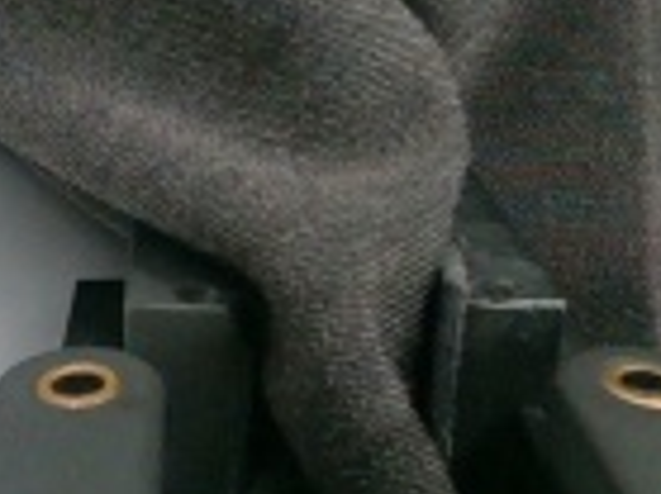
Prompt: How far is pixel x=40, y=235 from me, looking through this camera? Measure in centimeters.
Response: ~15.3 centimeters

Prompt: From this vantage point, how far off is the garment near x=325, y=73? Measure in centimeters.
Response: ~8.5 centimeters

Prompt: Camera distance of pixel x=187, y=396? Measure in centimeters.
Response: ~8.0 centimeters

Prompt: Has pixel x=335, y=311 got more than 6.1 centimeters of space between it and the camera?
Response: Yes

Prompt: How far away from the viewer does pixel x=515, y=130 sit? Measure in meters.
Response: ~0.105 meters

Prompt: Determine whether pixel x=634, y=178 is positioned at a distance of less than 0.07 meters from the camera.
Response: No

